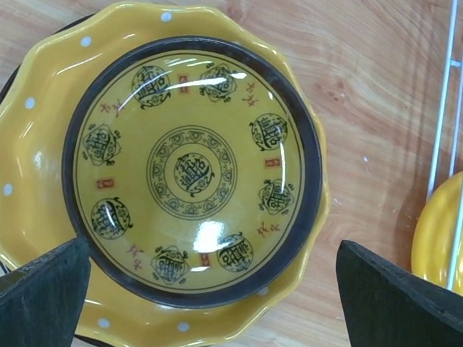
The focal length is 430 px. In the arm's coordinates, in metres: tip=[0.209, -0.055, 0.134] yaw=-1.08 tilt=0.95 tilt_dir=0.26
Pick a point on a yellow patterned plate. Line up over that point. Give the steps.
Yellow patterned plate: pixel (154, 155)
Going straight down, the gripper lands at: (156, 232)
Offset right in the picture ≈ -0.003 m
Offset up in the picture ≈ 0.043 m
Picture right, in the arm's axes = (cos(yaw), sin(yaw)) = (cos(-1.08), sin(-1.08)) = (0.471, -0.882)
Picture up, in the arm's axes = (-sin(yaw), cos(yaw)) = (0.882, 0.471)
Move = offset right · picture right + offset up · picture up = -0.003 · (0.471, -0.882) + 0.043 · (0.882, 0.471) = (0.037, 0.023) m
Target = tip + move = (0.209, -0.055) + (0.037, 0.023) = (0.246, -0.032) m
Distance to move = √(0.037² + 0.023²) = 0.044 m
Lined up before the move (within 0.02 m)? 0.044 ≥ 0.02, so no
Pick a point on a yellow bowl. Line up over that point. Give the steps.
Yellow bowl: pixel (437, 220)
Going straight down, the gripper lands at: (156, 232)
Offset right in the picture ≈ 0.191 m
Offset up in the picture ≈ 0.008 m
Picture right, in the arm's axes = (cos(yaw), sin(yaw)) = (cos(-1.08), sin(-1.08)) = (0.471, -0.882)
Picture up, in the arm's axes = (-sin(yaw), cos(yaw)) = (0.882, 0.471)
Move = offset right · picture right + offset up · picture up = 0.191 · (0.471, -0.882) + 0.008 · (0.882, 0.471) = (0.097, -0.165) m
Target = tip + move = (0.209, -0.055) + (0.097, -0.165) = (0.306, -0.220) m
Distance to move = √(0.097² + (-0.165)²) = 0.191 m
Lined up before the move (within 0.02 m)? 0.191 ≥ 0.02, so no
